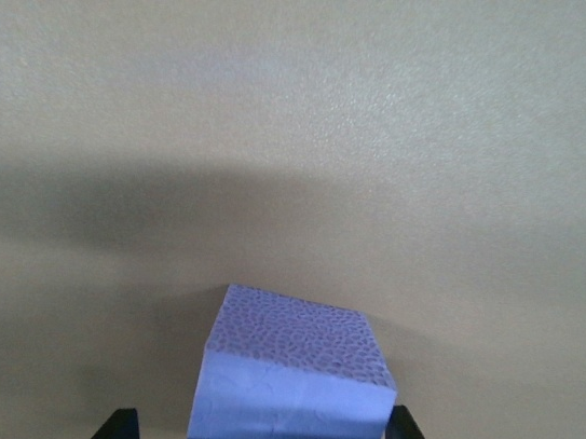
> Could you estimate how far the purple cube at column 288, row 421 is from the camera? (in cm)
12.2
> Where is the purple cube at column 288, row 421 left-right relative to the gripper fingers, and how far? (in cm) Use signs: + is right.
1.0
